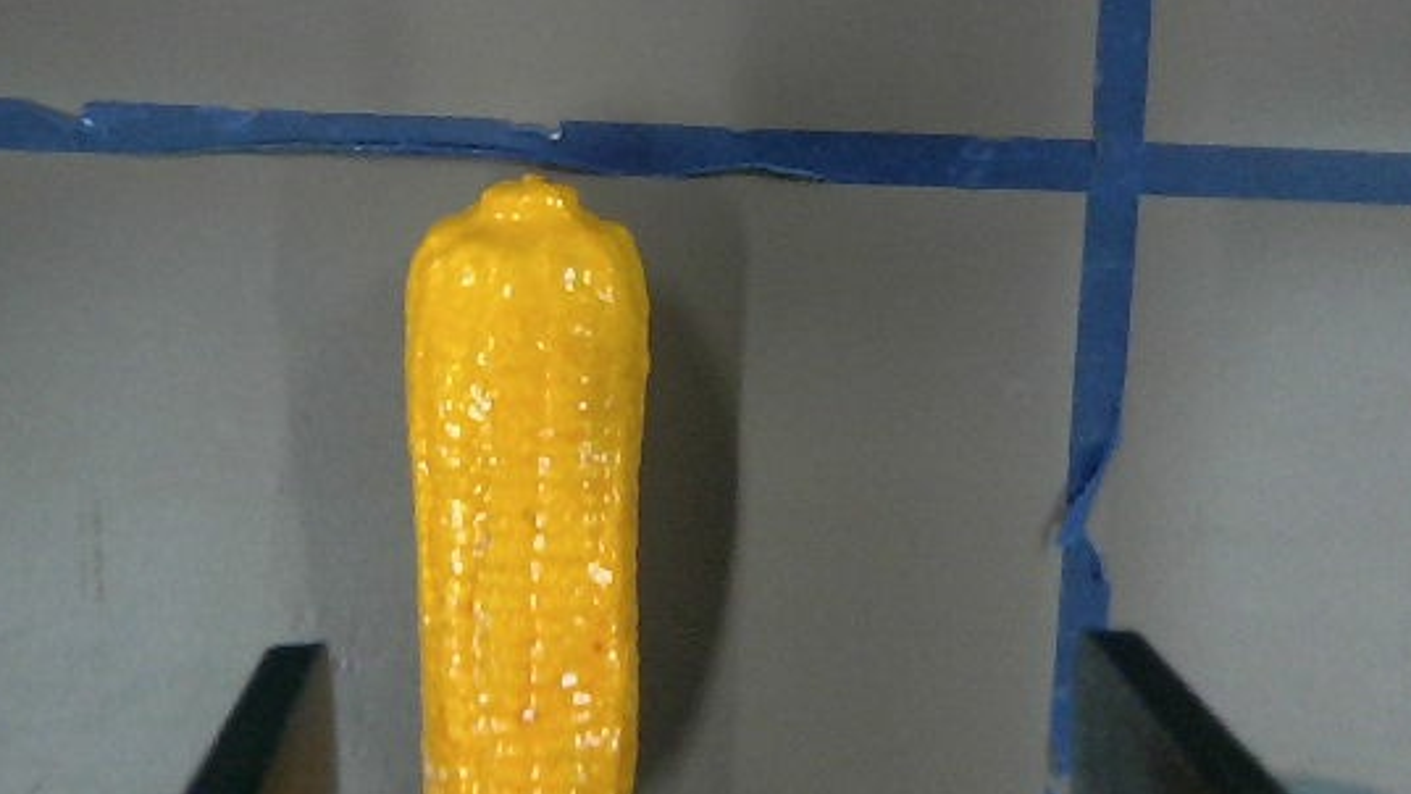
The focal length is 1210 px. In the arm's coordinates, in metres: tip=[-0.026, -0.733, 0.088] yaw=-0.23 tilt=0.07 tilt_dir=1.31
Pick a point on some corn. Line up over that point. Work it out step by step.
Corn: at (526, 290)
Going straight down, the gripper lands at: (669, 522)
Gap right in the image ≈ -0.024 m
Gap up in the image ≈ 0.048 m
Image right, in the arm's axes = (cos(yaw), sin(yaw)) = (cos(-0.23), sin(-0.23)) = (0.974, -0.228)
Image up, in the arm's axes = (-sin(yaw), cos(yaw)) = (0.228, 0.974)
Move = gap right * image right + gap up * image up = -0.024 * (0.974, -0.228) + 0.048 * (0.228, 0.974) = (-0.012, 0.052) m
New position = tip + move = (-0.026, -0.733) + (-0.012, 0.052) = (-0.038, -0.681) m
Distance to move = sqrt((-0.012)^2 + 0.052^2) = 0.053 m
Already lined up (within 0.02 m)? 0.053 >= 0.02, so no
